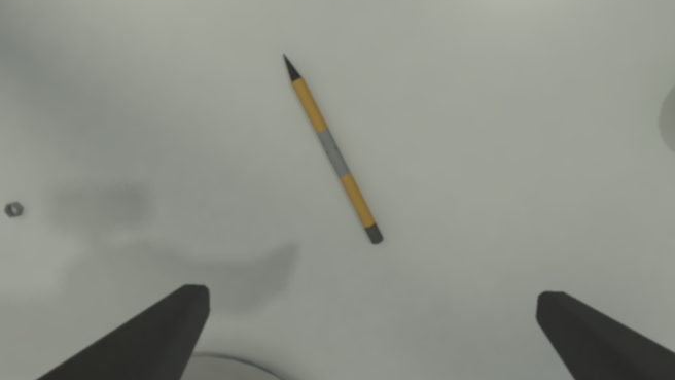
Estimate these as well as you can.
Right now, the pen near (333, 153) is 9 inches from the gripper tips.
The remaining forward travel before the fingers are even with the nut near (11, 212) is 9 inches.
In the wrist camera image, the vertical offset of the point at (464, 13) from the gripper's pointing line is 3 inches up.
